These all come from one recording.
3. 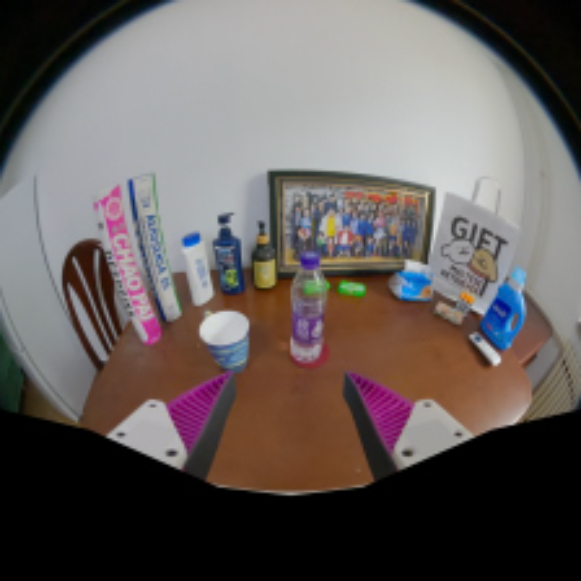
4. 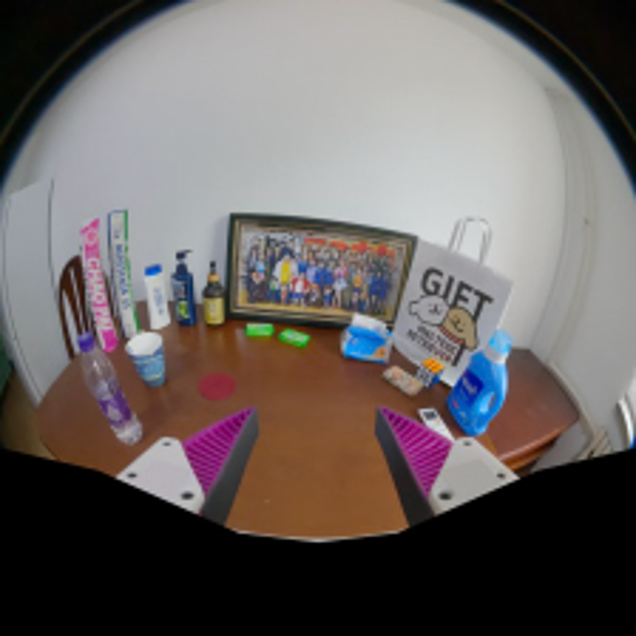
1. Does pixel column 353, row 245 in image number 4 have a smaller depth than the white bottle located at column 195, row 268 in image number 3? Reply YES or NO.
NO
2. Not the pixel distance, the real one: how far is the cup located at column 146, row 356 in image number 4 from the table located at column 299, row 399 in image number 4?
34.6 cm
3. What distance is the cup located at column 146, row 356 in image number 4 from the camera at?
41.2 cm
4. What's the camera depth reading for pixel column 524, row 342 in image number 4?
105.0 cm
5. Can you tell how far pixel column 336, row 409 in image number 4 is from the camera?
51.0 cm
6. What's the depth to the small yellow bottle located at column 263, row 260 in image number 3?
62.5 cm
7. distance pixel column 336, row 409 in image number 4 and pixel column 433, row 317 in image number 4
36.4 cm
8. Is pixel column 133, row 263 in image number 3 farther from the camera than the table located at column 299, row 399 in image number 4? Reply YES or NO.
NO
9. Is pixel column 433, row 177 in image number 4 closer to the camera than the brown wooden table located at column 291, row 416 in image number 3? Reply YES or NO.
NO
